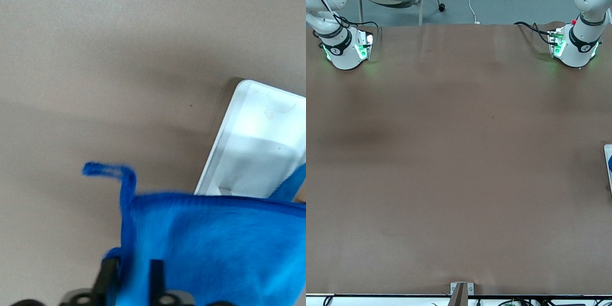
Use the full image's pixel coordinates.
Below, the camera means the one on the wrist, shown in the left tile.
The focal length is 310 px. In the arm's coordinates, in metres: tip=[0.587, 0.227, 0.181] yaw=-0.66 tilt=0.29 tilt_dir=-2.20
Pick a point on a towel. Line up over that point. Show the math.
Towel: at (228, 254)
Where the gripper would land: (132, 289)
Offset right in the picture: about 0.056 m
Offset up in the picture: about 0.008 m
Picture right, in the arm's axes = (cos(yaw), sin(yaw)) = (cos(-0.66), sin(-0.66)) = (0.790, -0.613)
Picture up, in the arm's axes = (-sin(yaw), cos(yaw)) = (0.613, 0.790)
Move = offset right * picture right + offset up * picture up = 0.056 * (0.790, -0.613) + 0.008 * (0.613, 0.790) = (0.049, -0.028) m
Goal = tip + move = (0.587, 0.227) + (0.049, -0.028) = (0.636, 0.199) m
Distance to move = sqrt(0.049^2 + (-0.028)^2) = 0.056 m
Lined up already (within 0.02 m)? 0.056 >= 0.02, so no
